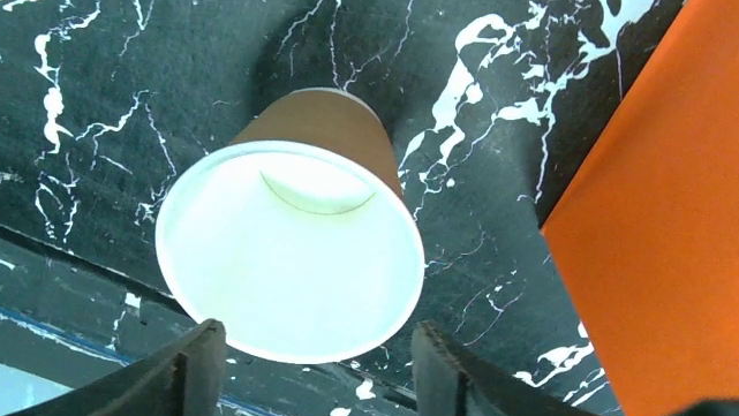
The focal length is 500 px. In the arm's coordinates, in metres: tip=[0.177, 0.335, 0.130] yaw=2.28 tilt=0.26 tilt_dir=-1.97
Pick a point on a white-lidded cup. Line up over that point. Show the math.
White-lidded cup: at (288, 246)
Going straight down, the gripper lands at: (347, 181)
Offset right in the image ≈ -0.022 m
Offset up in the image ≈ -0.018 m
Image right, in the arm's axes = (cos(yaw), sin(yaw)) = (cos(2.28), sin(2.28)) = (-0.651, 0.759)
Image up, in the arm's axes = (-sin(yaw), cos(yaw)) = (-0.759, -0.651)
Move = offset right × image right + offset up × image up = -0.022 × (-0.651, 0.759) + (-0.018) × (-0.759, -0.651) = (0.028, -0.005) m
Target = tip + move = (0.177, 0.335) + (0.028, -0.005) = (0.205, 0.330) m
Distance to move = √(0.028² + (-0.005)²) = 0.028 m
Already lined up (within 0.02 m)? 0.028 ≥ 0.02, so no
